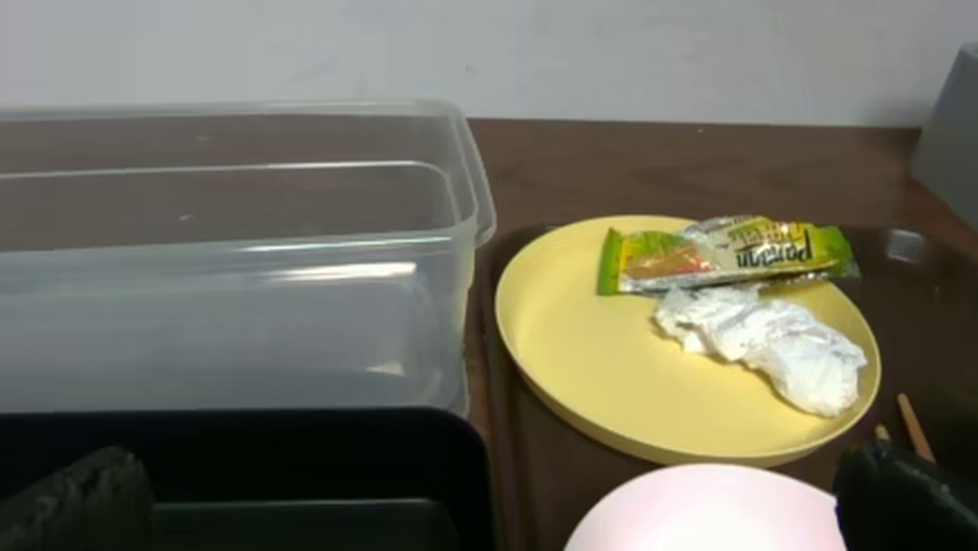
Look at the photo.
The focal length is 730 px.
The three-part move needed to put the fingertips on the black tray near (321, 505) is 6.4 centimeters to the left, 14.8 centimeters down and 13.3 centimeters forward.
